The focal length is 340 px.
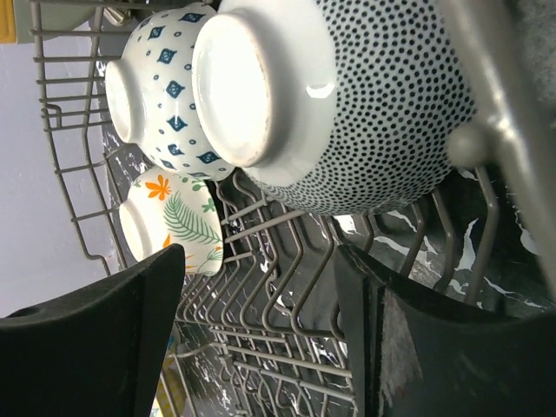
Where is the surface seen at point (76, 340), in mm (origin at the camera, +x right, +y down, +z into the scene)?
(-37, 24, 62)

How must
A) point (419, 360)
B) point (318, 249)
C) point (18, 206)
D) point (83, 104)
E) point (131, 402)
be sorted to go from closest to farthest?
point (419, 360), point (131, 402), point (318, 249), point (83, 104), point (18, 206)

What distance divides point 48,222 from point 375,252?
66.2cm

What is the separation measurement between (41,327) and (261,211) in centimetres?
19.0

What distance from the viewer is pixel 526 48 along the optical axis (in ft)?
0.328

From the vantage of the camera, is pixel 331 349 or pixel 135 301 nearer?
pixel 135 301

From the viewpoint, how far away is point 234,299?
292mm

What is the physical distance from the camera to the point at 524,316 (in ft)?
0.398

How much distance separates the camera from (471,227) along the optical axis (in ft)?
0.424

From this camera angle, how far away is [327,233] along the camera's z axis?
0.632 feet

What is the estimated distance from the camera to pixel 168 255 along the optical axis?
0.123 metres

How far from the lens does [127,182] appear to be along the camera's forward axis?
0.518 meters

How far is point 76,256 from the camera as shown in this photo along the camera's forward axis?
72.8cm

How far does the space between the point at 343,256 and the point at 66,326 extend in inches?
3.61

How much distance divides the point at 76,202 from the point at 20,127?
17.5 centimetres

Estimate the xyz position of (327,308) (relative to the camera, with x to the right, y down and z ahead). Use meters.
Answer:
(0.031, 0.061, 0.213)

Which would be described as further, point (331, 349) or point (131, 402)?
point (331, 349)

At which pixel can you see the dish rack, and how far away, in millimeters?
[287, 261], 236 millimeters
